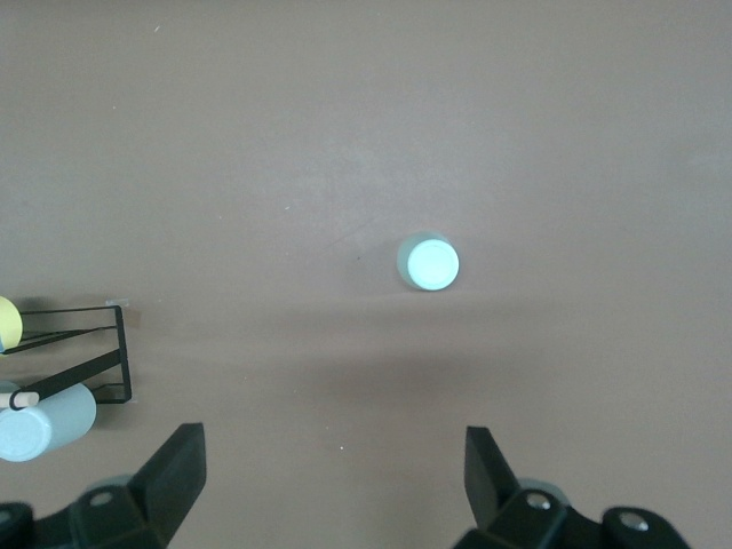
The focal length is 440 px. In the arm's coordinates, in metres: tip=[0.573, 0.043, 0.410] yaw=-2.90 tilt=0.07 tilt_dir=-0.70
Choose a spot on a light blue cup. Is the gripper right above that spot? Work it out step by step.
Light blue cup: at (37, 429)
Going straight down, the gripper lands at: (370, 302)
Error right in the image ~ -0.330 m
Error up in the image ~ -0.105 m
Image right, in the arm's axes = (cos(yaw), sin(yaw)) = (cos(-2.90), sin(-2.90)) = (-0.971, -0.239)
Image up, in the arm's axes = (-sin(yaw), cos(yaw)) = (0.239, -0.971)
Move = error right * image right + error up * image up = -0.330 * (-0.971, -0.239) + (-0.105) * (0.239, -0.971) = (0.295, 0.181) m
Goal = tip + move = (0.573, 0.043) + (0.295, 0.181) = (0.868, 0.224) m
Length of the move = sqrt(0.295**2 + 0.181**2) = 0.346 m
Lined up (within 0.02 m)? 0.346 >= 0.02, so no
